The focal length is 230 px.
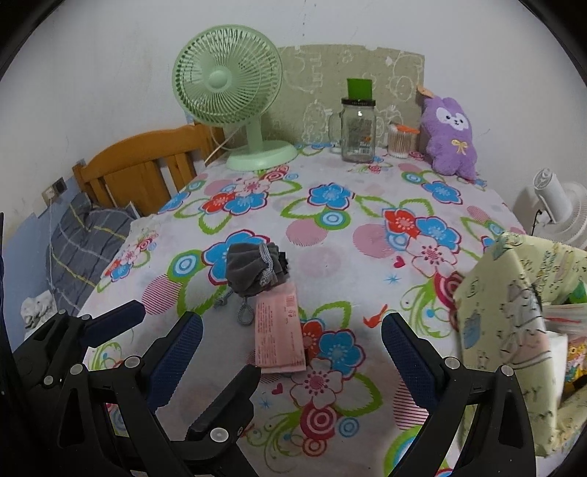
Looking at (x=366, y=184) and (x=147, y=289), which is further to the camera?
(x=366, y=184)

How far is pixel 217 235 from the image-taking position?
302 millimetres

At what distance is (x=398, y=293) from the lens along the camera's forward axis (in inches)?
8.02

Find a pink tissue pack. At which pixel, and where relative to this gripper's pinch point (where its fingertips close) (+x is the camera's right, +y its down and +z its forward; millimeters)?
[280,332], offset (-11, 30, 49)

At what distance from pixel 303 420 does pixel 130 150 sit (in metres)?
0.923

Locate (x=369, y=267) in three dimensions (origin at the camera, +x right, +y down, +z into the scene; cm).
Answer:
(8.3, 1.7, 23.3)

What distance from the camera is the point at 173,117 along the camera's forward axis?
553 millimetres

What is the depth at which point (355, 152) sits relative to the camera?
423 millimetres

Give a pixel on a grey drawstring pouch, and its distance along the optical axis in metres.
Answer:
(253, 270), 0.204 metres

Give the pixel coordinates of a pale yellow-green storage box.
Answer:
(514, 294)

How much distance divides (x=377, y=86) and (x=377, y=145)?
0.540 feet

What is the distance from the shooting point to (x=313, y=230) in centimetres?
28.7

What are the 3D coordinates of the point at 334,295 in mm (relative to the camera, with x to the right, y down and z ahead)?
(42, 42, 213)

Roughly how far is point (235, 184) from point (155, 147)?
0.456 m

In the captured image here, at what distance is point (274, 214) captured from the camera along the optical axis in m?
0.323

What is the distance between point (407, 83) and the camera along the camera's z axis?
1.277 ft

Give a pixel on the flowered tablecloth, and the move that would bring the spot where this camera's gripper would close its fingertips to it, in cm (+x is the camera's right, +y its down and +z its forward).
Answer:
(371,206), offset (11.7, -10.4, 18.9)

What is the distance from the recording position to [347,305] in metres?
0.203

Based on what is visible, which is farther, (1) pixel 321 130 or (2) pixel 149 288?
(1) pixel 321 130

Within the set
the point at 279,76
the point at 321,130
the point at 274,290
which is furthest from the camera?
the point at 321,130

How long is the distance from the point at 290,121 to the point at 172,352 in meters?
0.603
